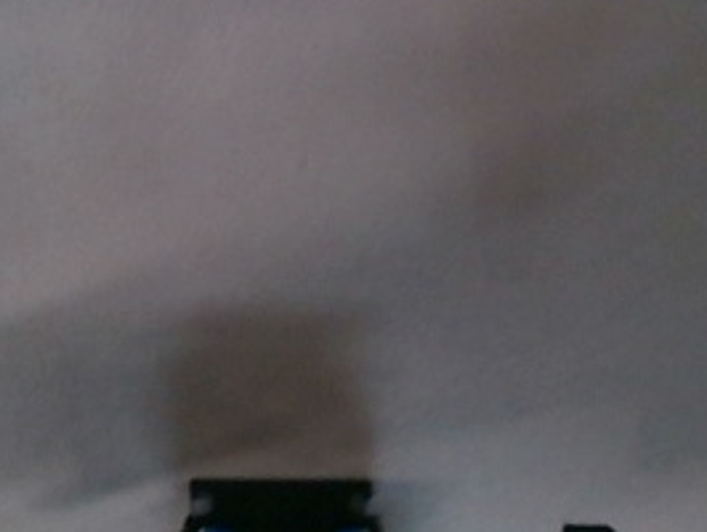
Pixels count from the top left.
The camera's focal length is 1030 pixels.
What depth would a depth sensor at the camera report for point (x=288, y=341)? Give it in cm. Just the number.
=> 16.5
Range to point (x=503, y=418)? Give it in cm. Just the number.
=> 17.6
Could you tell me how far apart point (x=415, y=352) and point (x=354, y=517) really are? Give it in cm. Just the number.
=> 2.9
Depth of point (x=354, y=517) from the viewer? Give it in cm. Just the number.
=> 17.3
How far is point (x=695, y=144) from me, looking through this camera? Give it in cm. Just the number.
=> 15.3
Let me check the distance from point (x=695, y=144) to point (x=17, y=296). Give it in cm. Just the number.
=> 10.5
